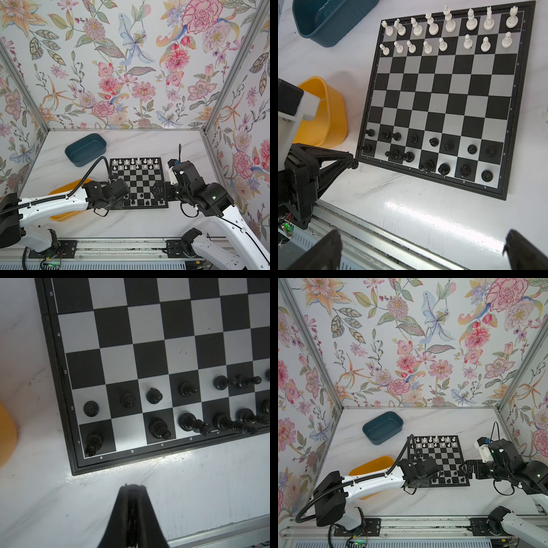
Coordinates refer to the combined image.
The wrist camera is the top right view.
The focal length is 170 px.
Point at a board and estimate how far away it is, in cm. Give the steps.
Location: (444, 104)
Edge pixels: (370, 78), (520, 100)
Size in the image = sqrt((520 - 370)**2 + (100 - 78)**2) = 152 px
Real size ~ 31.4 cm
Distance from the camera = focal length * real size / size in the image = 170 * 31.4 / 152 = 35.1 cm
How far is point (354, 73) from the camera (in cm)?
44.6
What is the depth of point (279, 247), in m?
0.480
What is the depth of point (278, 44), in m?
0.593
